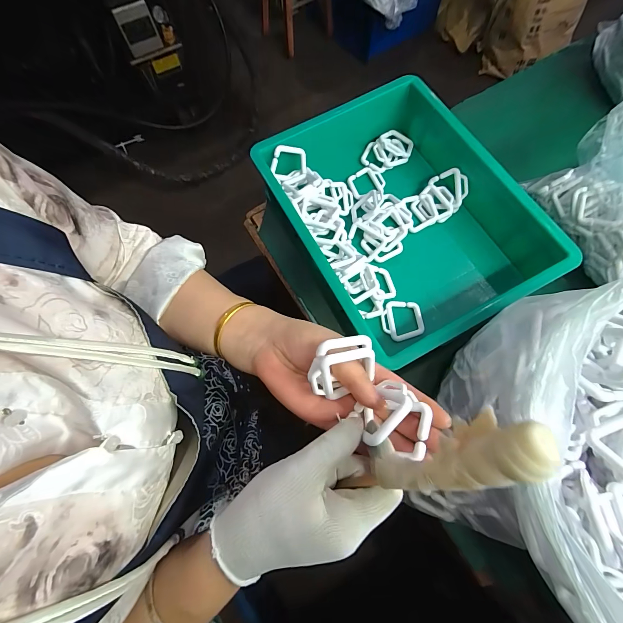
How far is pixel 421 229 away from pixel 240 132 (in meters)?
1.462

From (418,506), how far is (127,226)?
0.424 metres

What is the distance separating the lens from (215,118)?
1.490 m

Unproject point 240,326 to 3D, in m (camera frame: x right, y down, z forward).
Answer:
(-0.064, 0.014, 0.280)

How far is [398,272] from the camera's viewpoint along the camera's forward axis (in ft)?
1.438

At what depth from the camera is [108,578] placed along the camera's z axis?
0.178m

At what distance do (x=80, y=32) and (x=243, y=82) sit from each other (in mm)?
601

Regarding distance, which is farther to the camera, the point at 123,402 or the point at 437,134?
the point at 437,134

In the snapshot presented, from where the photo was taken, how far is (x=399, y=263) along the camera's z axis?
0.442m

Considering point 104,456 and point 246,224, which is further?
point 246,224

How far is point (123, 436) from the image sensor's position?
0.630 ft

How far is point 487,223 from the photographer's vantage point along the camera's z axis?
43.7cm

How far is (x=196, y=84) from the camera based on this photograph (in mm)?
1369

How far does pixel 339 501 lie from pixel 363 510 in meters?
0.016

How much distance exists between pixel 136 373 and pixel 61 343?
0.167 feet

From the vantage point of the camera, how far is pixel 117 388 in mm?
190

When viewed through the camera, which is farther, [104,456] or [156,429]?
[156,429]

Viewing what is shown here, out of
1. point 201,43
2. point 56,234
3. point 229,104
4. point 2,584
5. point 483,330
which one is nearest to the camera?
point 2,584

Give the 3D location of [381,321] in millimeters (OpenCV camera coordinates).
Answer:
(92, 13, 406)

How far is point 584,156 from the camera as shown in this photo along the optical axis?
0.385m

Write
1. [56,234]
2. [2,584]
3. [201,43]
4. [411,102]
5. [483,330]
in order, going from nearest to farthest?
[2,584] < [56,234] < [483,330] < [411,102] < [201,43]

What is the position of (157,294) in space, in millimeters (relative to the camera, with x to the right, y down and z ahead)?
(-144, -16, 288)

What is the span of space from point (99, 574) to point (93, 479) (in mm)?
52
